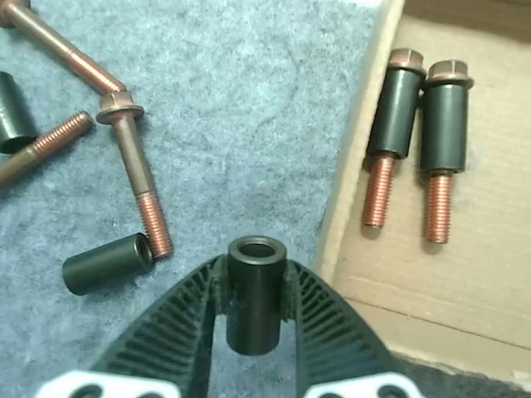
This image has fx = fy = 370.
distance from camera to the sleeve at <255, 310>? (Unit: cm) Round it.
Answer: 11 cm
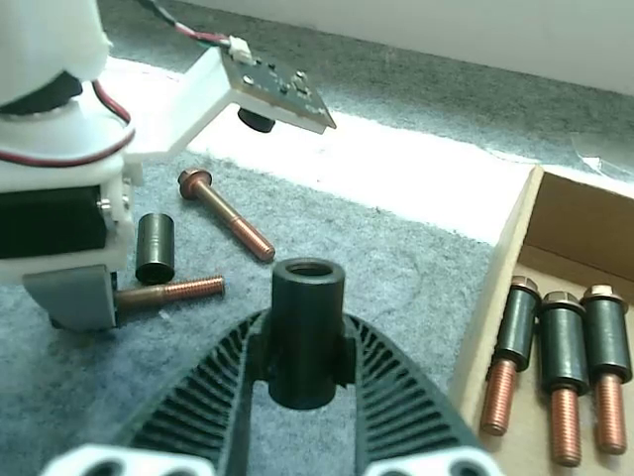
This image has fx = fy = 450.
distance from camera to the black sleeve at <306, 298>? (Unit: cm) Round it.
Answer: 11 cm
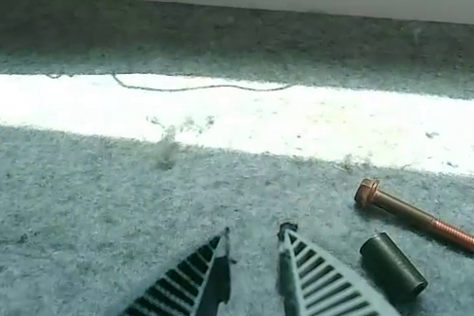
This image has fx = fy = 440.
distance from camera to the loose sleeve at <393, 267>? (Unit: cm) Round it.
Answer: 23 cm
